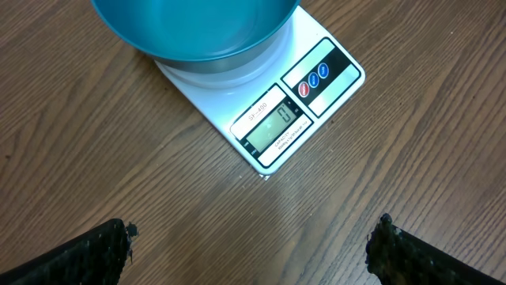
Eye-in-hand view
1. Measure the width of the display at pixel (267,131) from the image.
2.0 centimeters
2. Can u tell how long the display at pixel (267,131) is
5.1 centimeters
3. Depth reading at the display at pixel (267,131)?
25.3 centimeters
